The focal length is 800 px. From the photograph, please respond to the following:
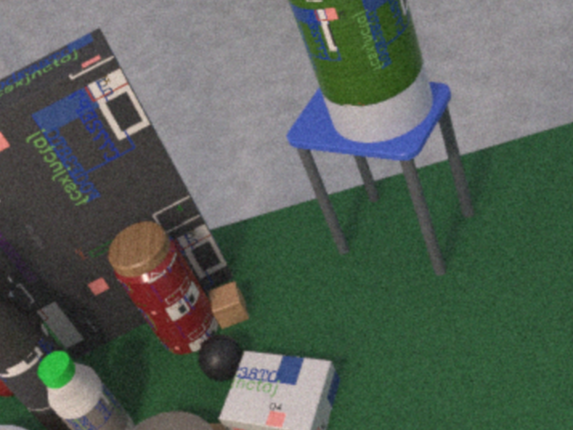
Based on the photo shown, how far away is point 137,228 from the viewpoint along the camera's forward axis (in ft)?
2.44

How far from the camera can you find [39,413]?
2.453 feet

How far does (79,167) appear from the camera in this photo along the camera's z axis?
70.8cm

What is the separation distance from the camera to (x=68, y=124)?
679 millimetres

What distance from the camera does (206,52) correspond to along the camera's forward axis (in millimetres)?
2790

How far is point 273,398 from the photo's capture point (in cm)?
69.8

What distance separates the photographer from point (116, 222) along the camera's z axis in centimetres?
75.8

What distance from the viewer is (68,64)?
2.188 feet
